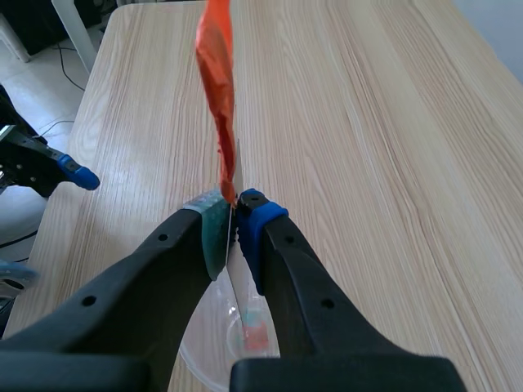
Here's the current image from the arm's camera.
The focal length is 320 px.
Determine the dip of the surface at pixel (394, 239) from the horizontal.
~0°
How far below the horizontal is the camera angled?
~57°
